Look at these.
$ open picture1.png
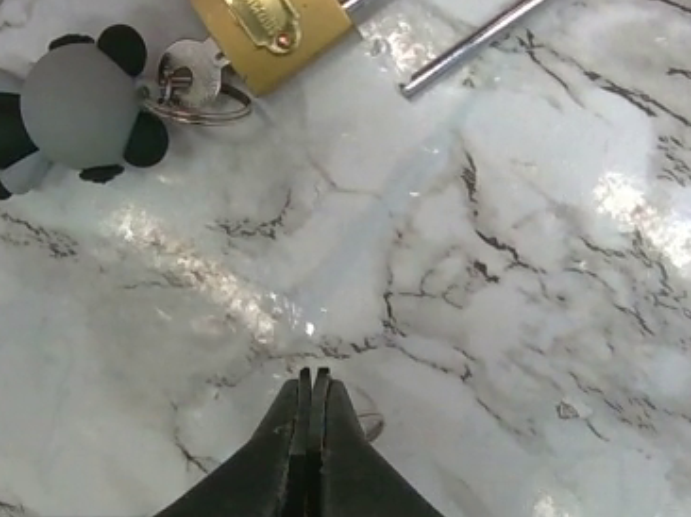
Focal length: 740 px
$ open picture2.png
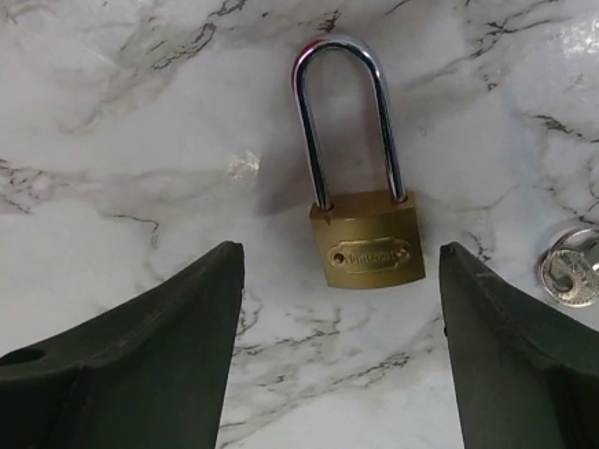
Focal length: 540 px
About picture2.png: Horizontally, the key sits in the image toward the right.
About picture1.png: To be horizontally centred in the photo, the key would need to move right.
